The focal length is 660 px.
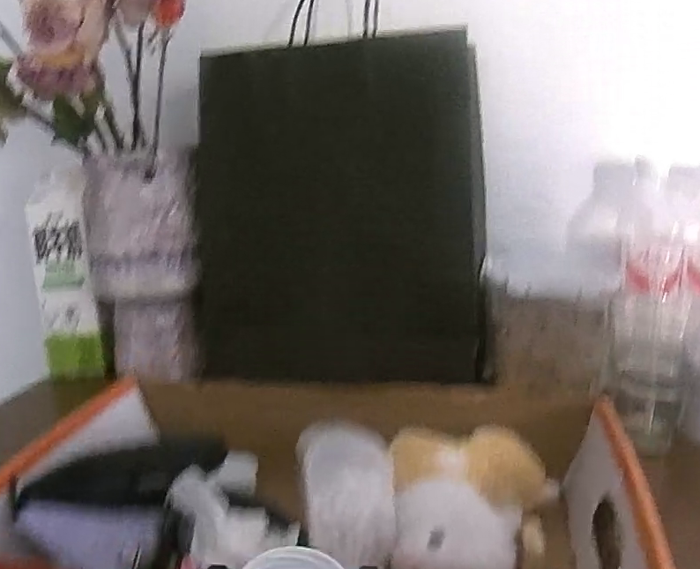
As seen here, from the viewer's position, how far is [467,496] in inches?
12.72

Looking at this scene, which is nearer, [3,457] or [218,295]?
[3,457]

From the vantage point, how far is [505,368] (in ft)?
1.817

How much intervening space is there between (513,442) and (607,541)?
0.095 metres

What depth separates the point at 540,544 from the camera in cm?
32.1

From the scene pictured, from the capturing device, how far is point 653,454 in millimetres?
470

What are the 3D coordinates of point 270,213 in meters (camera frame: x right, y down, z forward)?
(-0.070, -0.064, 0.585)

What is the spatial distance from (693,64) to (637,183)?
14.1cm

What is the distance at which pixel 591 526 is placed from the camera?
0.330 metres

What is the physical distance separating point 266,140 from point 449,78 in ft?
0.559

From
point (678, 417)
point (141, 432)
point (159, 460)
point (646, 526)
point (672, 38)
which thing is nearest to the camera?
point (646, 526)

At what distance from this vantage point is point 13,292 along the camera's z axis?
82.0 centimetres

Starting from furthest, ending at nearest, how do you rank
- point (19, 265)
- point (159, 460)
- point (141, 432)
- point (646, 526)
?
point (19, 265) > point (141, 432) > point (159, 460) > point (646, 526)

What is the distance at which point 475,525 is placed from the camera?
0.302 m

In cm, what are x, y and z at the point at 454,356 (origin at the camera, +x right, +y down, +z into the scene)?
(8.9, 6.0, 55.4)

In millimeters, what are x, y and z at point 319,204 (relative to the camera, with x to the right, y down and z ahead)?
(-26, -70, 570)

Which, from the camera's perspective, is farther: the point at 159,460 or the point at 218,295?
the point at 218,295

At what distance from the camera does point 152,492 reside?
0.315m

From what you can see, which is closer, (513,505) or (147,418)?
(513,505)

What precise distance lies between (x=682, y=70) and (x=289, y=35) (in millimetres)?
393

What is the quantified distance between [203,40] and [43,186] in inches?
9.41

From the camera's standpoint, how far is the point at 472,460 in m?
0.354

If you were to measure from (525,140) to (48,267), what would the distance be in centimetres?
51.7
